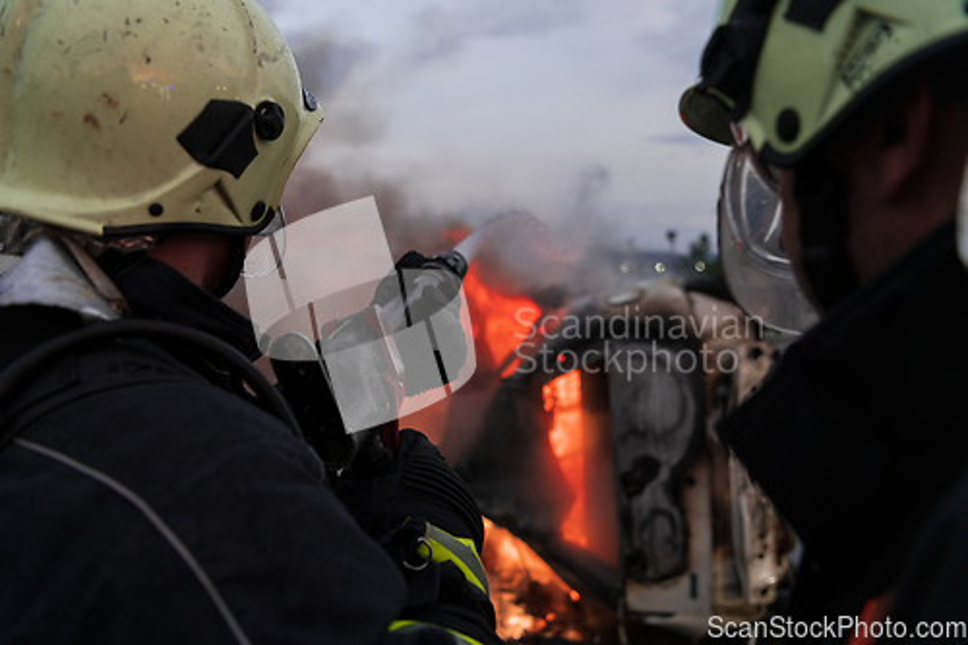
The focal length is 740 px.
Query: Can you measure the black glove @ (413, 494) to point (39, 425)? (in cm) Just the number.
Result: 30.5
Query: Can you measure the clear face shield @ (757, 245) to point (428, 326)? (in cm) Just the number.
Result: 34.5
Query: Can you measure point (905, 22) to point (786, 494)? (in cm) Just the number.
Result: 25.1
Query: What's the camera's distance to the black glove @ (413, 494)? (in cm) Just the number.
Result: 62.5
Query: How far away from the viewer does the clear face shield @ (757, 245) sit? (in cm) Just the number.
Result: 75.1
